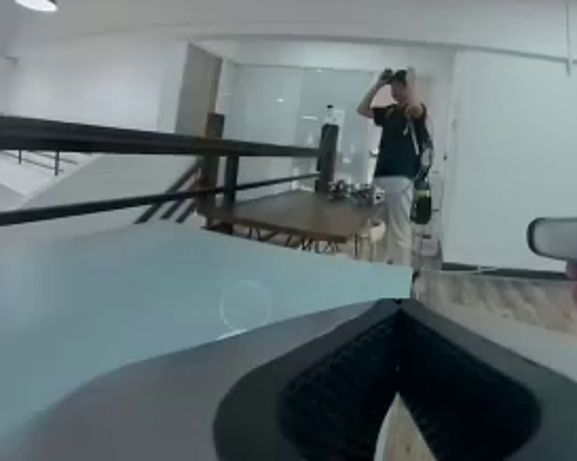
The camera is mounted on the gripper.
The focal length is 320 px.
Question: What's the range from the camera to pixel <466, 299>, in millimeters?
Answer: 2181 mm from the camera.

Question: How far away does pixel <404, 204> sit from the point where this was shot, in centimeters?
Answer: About 218.3 cm from the camera.

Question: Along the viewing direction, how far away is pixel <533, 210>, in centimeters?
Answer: Pixel <533, 210> sits about 235.3 cm away.

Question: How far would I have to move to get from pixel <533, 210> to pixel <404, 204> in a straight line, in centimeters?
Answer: My estimate is 137.9 cm.

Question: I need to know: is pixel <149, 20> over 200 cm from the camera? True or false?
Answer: True

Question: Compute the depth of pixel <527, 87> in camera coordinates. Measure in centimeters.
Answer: Roughly 209.3 cm from the viewpoint.

